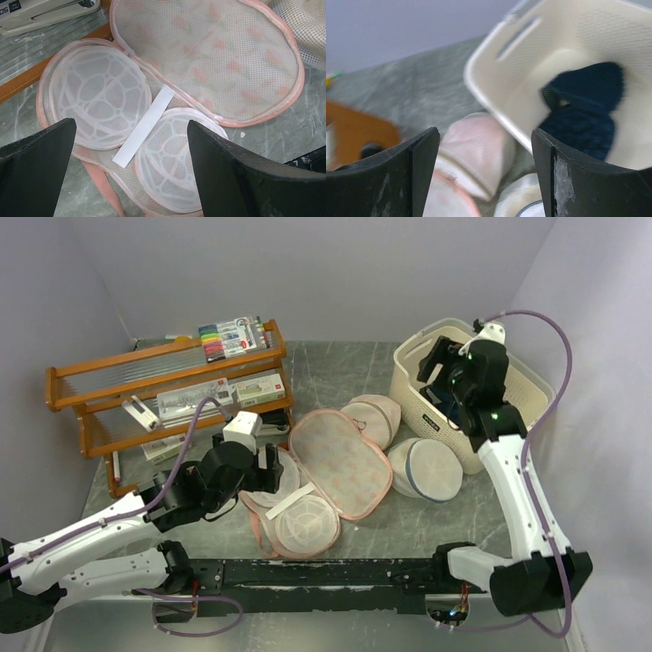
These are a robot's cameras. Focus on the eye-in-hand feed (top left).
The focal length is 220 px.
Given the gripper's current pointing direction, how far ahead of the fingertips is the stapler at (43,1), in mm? 196 mm
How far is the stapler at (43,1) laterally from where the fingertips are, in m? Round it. Left 0.12 m
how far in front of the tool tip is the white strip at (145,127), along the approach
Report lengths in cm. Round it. 9 cm
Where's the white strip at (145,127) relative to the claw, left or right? Right
